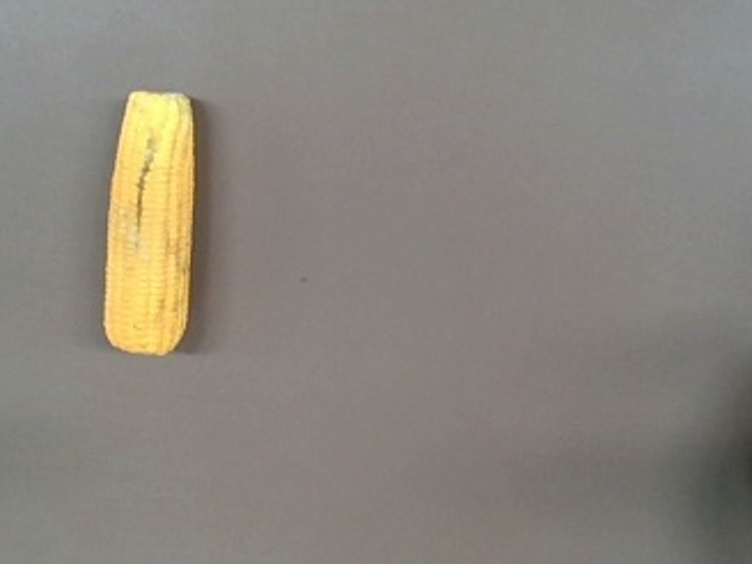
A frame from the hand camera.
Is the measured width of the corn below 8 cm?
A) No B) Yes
B) Yes
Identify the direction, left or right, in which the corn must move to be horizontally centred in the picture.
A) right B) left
A) right
